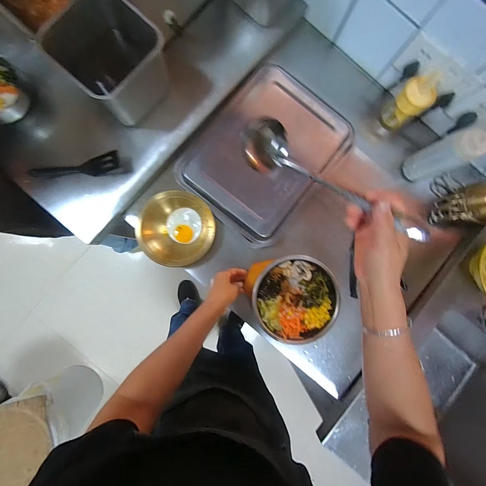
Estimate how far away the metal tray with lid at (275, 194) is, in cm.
58.0
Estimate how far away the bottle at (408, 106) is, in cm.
59.7
